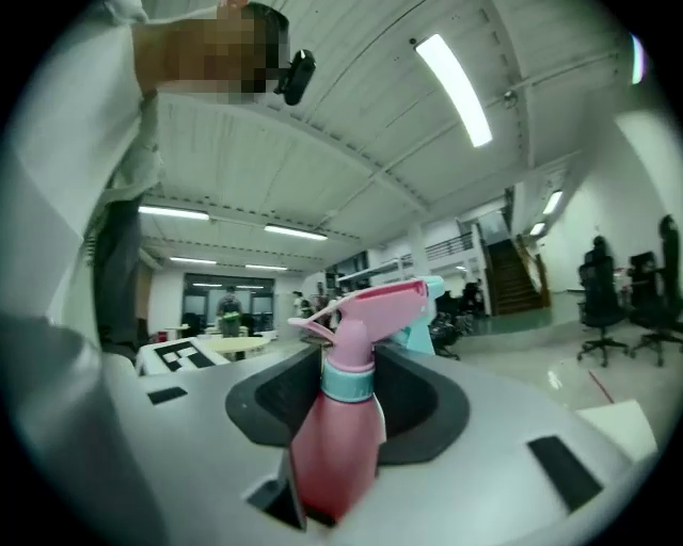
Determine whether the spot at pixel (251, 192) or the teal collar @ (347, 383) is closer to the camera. The teal collar @ (347, 383)
